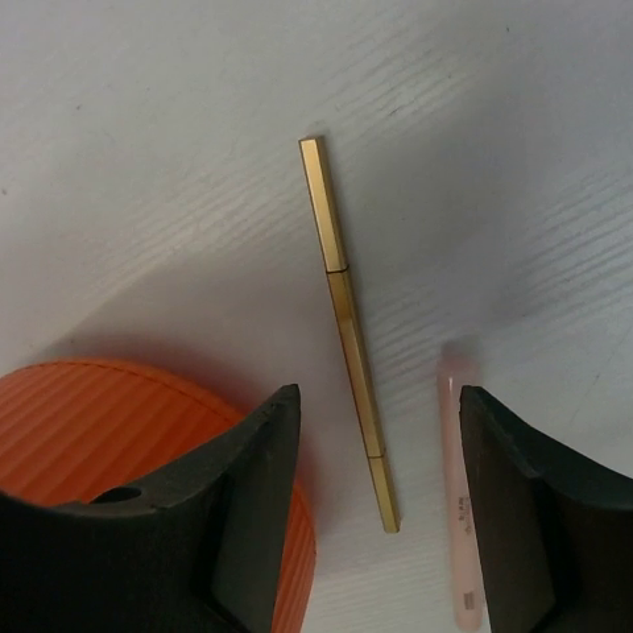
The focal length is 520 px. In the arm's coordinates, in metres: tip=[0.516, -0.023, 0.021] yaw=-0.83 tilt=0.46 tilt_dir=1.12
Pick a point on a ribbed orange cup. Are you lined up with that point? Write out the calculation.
Ribbed orange cup: pixel (89, 421)
Going straight down, the gripper lands at: (392, 353)
Gap right in the picture ≈ -0.081 m
Gap up in the picture ≈ -0.004 m
Picture right, in the arm's axes = (cos(yaw), sin(yaw)) = (cos(-0.83), sin(-0.83)) = (0.675, -0.738)
Picture up, in the arm's axes = (-sin(yaw), cos(yaw)) = (0.738, 0.675)
Move = gap right × picture right + gap up × picture up = -0.081 × (0.675, -0.738) + (-0.004) × (0.738, 0.675) = (-0.058, 0.057) m
New position = tip + move = (0.516, -0.023) + (-0.058, 0.057) = (0.458, 0.034) m
Length of the move = √((-0.058)² + 0.057²) = 0.081 m
Lined up (within 0.02 m)? 0.081 ≥ 0.02, so no
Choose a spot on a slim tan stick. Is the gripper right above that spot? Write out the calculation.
Slim tan stick: pixel (344, 317)
Going straight down, the gripper lands at: (392, 353)
Gap right in the picture ≈ -0.015 m
Gap up in the picture ≈ 0.015 m
Picture right, in the arm's axes = (cos(yaw), sin(yaw)) = (cos(-0.83), sin(-0.83)) = (0.675, -0.738)
Picture up, in the arm's axes = (-sin(yaw), cos(yaw)) = (0.738, 0.675)
Move = gap right × picture right + gap up × picture up = -0.015 × (0.675, -0.738) + 0.015 × (0.738, 0.675) = (0.001, 0.021) m
New position = tip + move = (0.516, -0.023) + (0.001, 0.021) = (0.517, -0.002) m
Length of the move = √(0.001² + 0.021²) = 0.021 m
Lined up (within 0.02 m)? 0.021 ≥ 0.02, so no
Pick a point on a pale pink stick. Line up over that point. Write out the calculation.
Pale pink stick: pixel (456, 488)
Going straight down, the gripper lands at: (392, 353)
Gap right in the picture ≈ 0.024 m
Gap up in the picture ≈ -0.055 m
Picture right, in the arm's axes = (cos(yaw), sin(yaw)) = (cos(-0.83), sin(-0.83)) = (0.675, -0.738)
Picture up, in the arm's axes = (-sin(yaw), cos(yaw)) = (0.738, 0.675)
Move = gap right × picture right + gap up × picture up = 0.024 × (0.675, -0.738) + (-0.055) × (0.738, 0.675) = (-0.024, -0.055) m
New position = tip + move = (0.516, -0.023) + (-0.024, -0.055) = (0.492, -0.078) m
Length of the move = √((-0.024)² + (-0.055)²) = 0.060 m
Lined up to begin with (within 0.02 m)? 0.060 ≥ 0.02, so no
